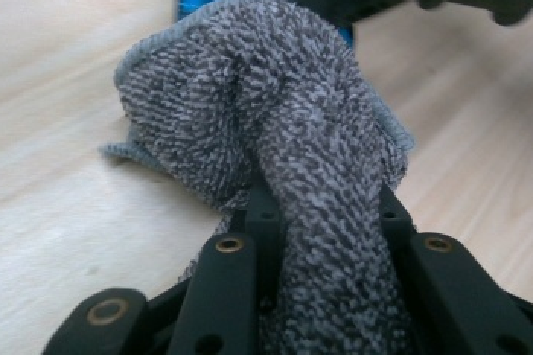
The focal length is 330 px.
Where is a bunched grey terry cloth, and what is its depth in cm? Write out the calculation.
Location: (294, 133)
Opposite edges: (169, 27), (407, 323)
Span in pixels = sqrt((407 - 169)^2 + (323 - 27)^2) = 380 px
Physical span ≈ 8.1 cm
Distance from the camera = focal length * physical span / span in pixels = 330 * 8.1 / 380 = 7.0 cm
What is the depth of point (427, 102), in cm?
16.8
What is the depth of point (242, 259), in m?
0.061
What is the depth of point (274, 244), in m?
0.067
